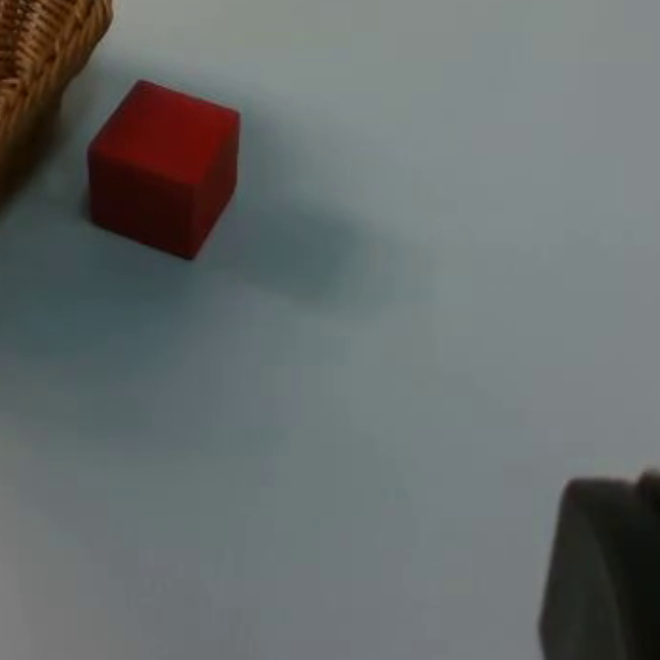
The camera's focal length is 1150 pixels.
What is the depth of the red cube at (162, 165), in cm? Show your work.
Real size ≈ 6.8 cm
Endpoints: (137, 241), (186, 94)
Apparent size = √((186 - 137)² + (241 - 94)²) = 155 px
Depth = focal length × real size / apparent size = 1150 × 6.8 / 155 = 50.5 cm
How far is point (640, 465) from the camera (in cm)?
44.2
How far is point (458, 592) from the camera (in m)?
0.41
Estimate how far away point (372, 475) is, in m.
0.44
